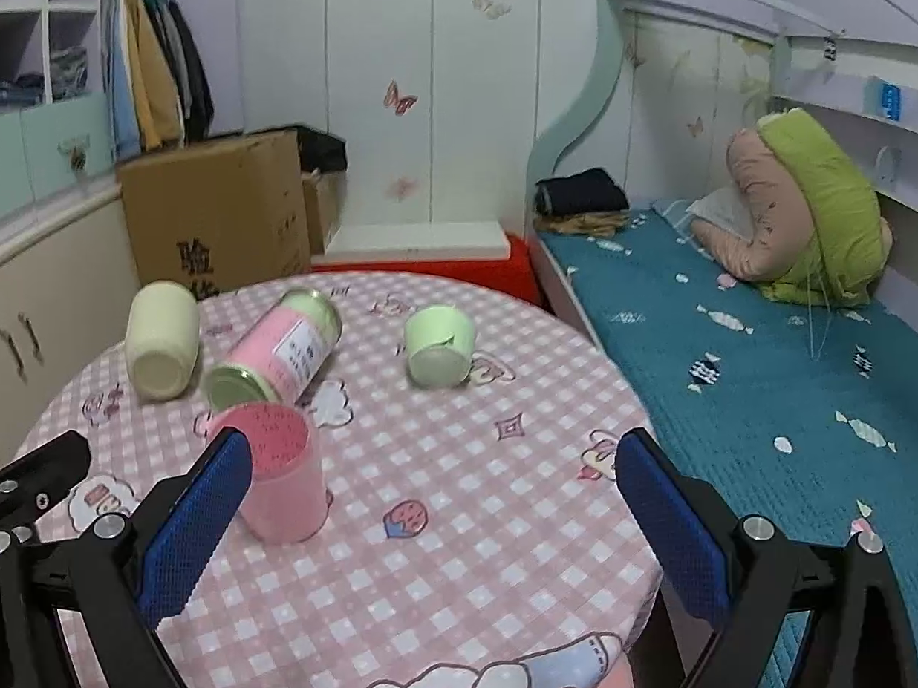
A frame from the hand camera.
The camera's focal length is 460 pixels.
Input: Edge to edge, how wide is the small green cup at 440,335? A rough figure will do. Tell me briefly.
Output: The small green cup at 440,335: about 2 inches.
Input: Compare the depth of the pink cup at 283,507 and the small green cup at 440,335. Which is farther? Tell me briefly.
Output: The small green cup, it's more distant.
